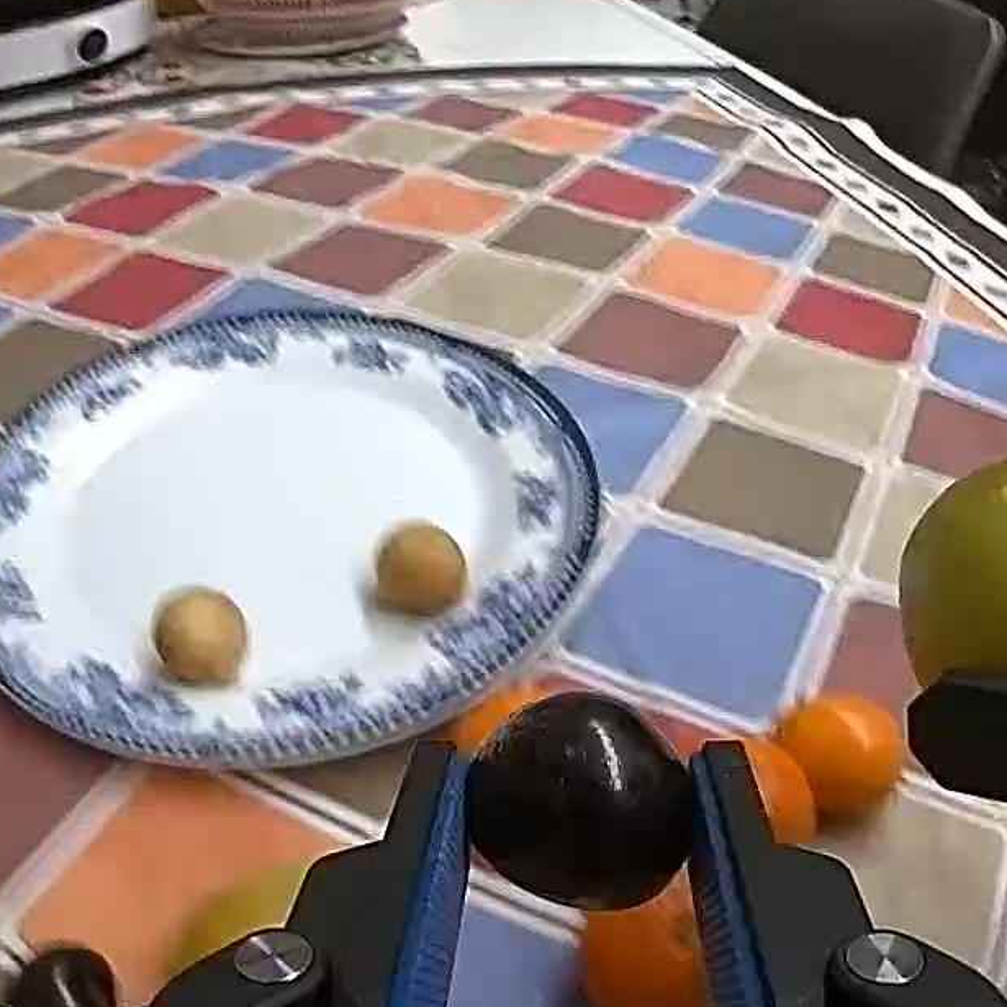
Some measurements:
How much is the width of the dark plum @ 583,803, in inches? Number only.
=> 1
